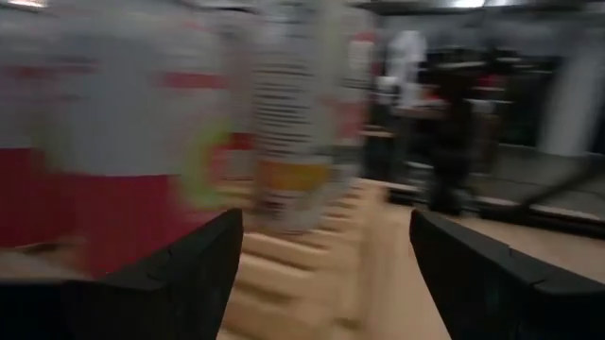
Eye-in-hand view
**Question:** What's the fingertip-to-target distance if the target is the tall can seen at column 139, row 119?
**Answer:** 7.9 centimetres

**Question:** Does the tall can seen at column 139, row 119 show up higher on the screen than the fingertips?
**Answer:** yes

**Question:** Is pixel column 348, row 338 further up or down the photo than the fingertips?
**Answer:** down

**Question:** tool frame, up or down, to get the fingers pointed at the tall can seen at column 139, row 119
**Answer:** up

